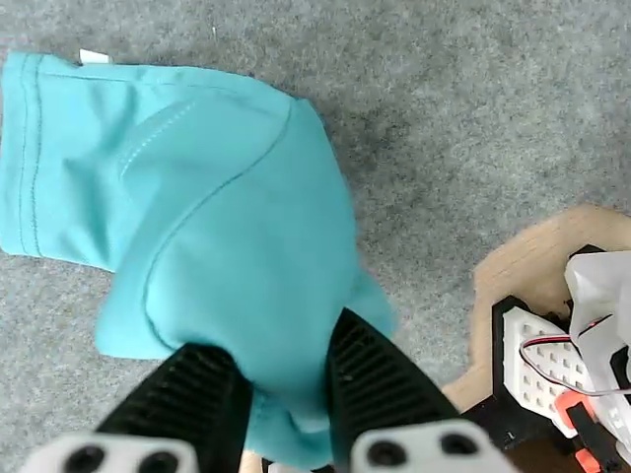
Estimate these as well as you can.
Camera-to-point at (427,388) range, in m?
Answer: Approx. 0.091 m.
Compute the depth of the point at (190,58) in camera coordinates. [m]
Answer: Approx. 0.247 m.
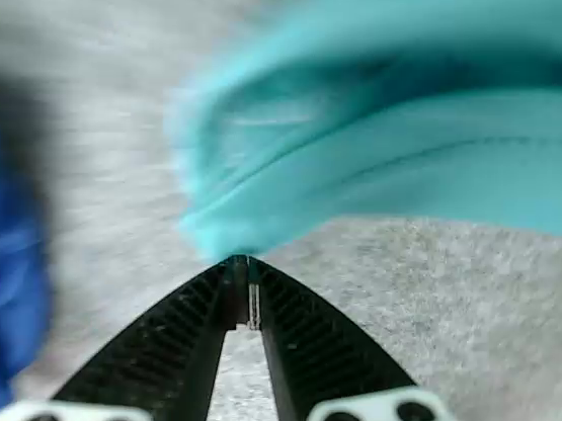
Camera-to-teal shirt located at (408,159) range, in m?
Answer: Approx. 0.126 m.
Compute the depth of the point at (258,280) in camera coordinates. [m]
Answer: Approx. 0.122 m.
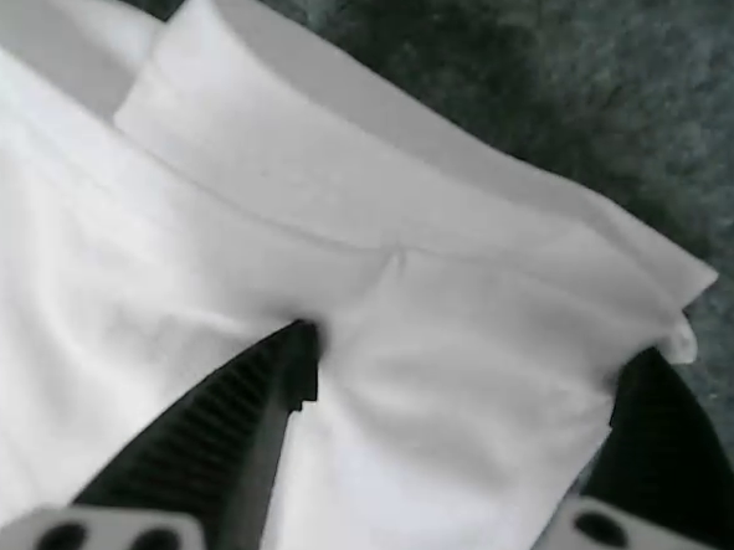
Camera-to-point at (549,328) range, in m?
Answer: Approx. 0.117 m.
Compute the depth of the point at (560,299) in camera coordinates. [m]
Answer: Approx. 0.114 m.
